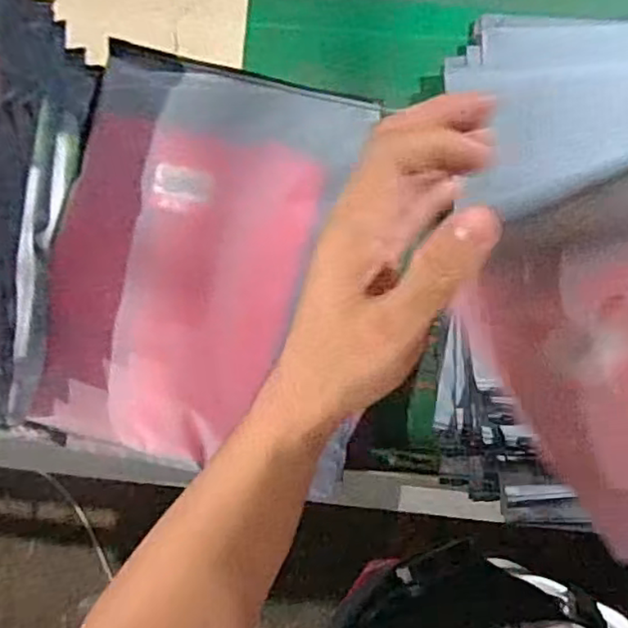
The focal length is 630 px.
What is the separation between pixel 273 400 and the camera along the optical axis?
0.991 feet

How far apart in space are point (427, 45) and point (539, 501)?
472 mm

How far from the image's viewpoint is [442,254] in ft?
0.808

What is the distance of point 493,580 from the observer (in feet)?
1.604

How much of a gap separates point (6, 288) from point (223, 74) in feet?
0.845

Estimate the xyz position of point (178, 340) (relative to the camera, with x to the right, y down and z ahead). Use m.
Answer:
(-0.105, 0.029, 0.561)

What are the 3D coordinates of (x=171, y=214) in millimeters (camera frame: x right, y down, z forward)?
(-112, -75, 597)

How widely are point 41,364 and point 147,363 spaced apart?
108 mm

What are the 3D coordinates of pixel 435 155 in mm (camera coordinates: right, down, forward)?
(53, -62, 272)

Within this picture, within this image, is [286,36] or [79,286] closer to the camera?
[79,286]

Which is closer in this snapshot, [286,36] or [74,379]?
[74,379]

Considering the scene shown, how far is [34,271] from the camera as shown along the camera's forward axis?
0.612 m

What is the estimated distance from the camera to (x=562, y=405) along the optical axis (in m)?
0.369

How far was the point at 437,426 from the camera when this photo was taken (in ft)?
1.670

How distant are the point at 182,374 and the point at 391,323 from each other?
13.30 inches

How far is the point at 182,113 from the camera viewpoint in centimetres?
62.3

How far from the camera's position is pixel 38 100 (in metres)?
0.607

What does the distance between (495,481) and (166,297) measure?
0.317 metres

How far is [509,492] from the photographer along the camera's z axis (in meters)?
0.497

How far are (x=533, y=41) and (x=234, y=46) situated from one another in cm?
30.3
